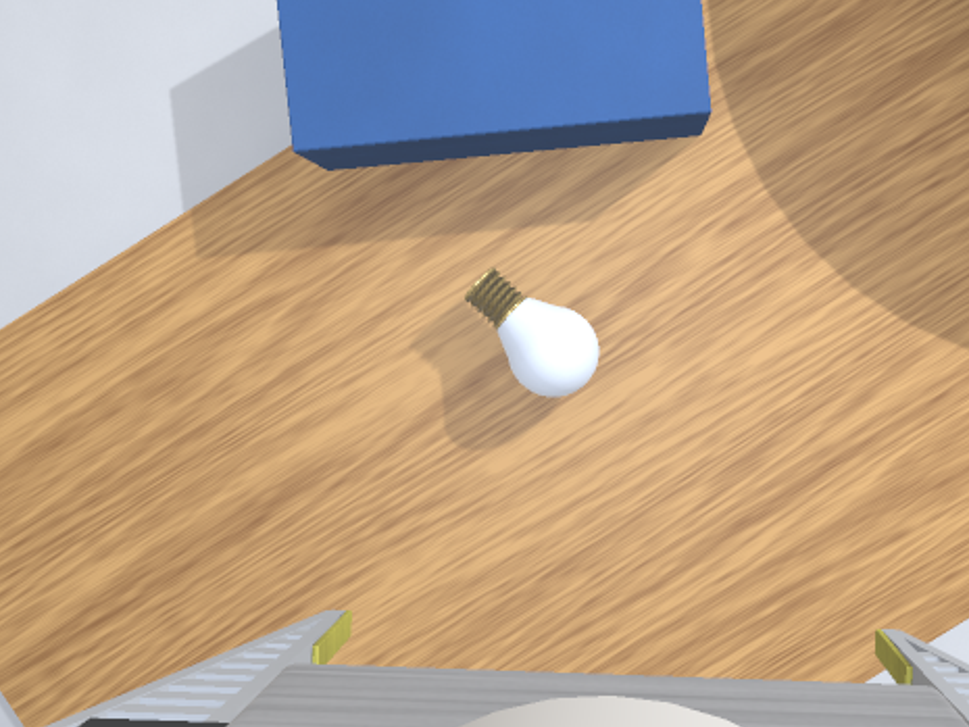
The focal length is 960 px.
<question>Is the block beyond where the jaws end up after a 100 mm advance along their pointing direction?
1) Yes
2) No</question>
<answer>2</answer>
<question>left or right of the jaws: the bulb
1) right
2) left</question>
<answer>2</answer>
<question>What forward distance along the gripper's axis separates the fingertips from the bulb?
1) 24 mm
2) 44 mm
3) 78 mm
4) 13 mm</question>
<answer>3</answer>
